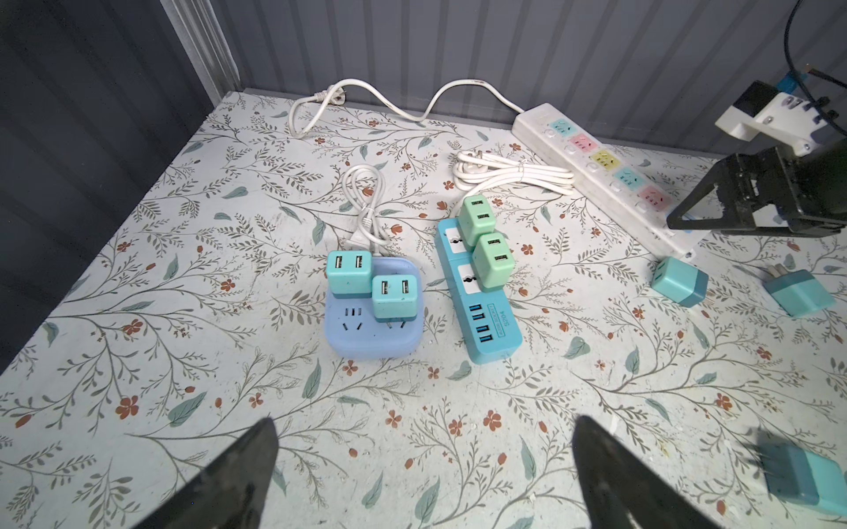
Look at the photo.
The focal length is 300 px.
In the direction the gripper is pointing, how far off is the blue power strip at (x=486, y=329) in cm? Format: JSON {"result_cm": 17.5}
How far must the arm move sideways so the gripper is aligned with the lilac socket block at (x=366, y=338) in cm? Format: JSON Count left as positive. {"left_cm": 5.2}
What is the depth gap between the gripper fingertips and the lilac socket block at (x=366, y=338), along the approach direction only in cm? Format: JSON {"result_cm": 16.2}
